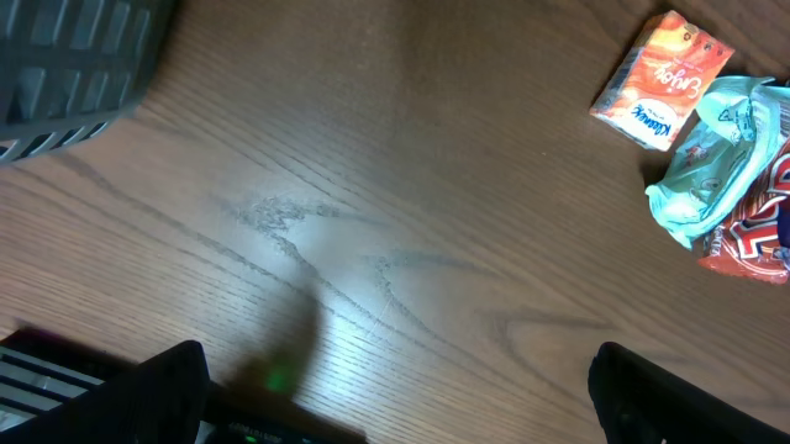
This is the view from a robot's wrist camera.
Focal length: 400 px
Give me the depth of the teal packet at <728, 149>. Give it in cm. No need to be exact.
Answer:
27 centimetres
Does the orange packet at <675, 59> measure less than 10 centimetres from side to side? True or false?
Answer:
True
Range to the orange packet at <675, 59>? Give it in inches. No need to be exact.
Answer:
10 inches
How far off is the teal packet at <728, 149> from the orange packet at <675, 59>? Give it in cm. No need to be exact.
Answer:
7 centimetres
